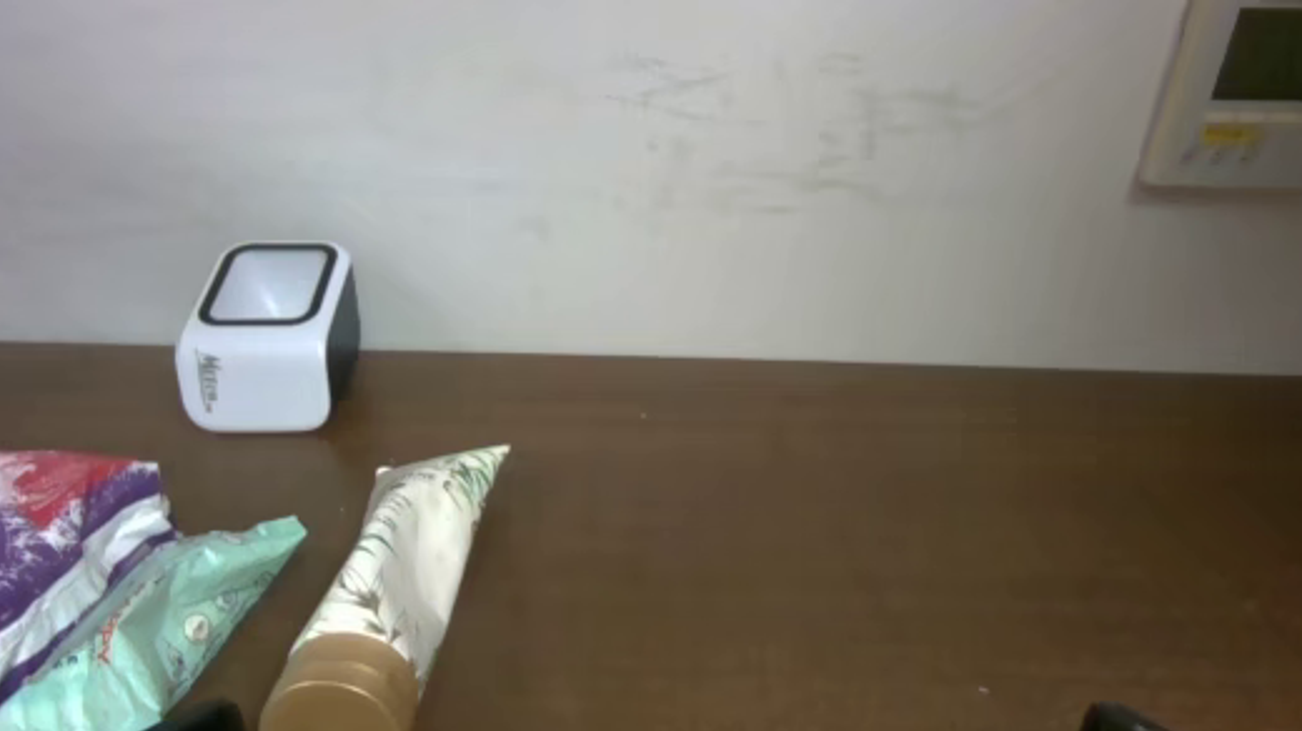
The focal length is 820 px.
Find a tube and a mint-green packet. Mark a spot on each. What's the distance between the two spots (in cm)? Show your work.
Tube: pixel (344, 699), depth ≈ 26.8 cm
Mint-green packet: pixel (121, 672), depth ≈ 28.0 cm
Difference across the image ≈ 8.3 cm
Depth difference = 28.0 − 26.8 = 1.2 cm
Straight-line distance = √(difference across the image² + depth difference²) = √(8.3² + 1.2²) = 8.4 cm
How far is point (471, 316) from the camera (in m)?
0.62
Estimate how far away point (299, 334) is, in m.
0.49
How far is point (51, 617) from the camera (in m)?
0.31
